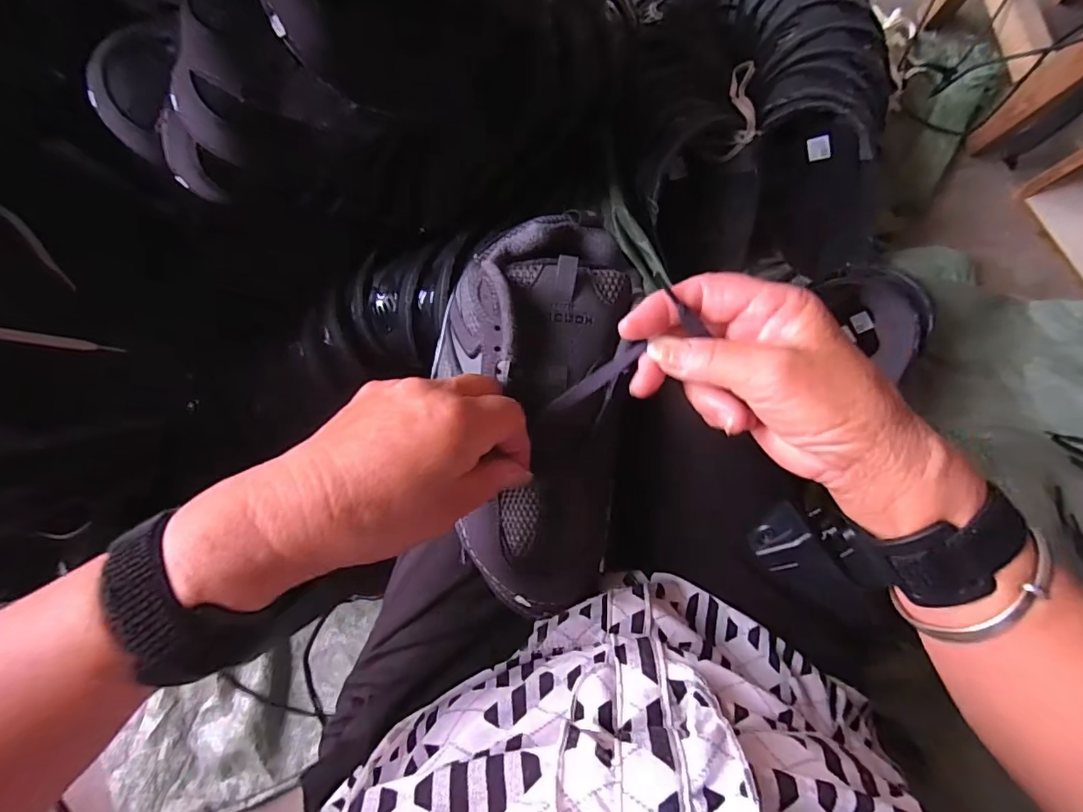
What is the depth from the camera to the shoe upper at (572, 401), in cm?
29.6
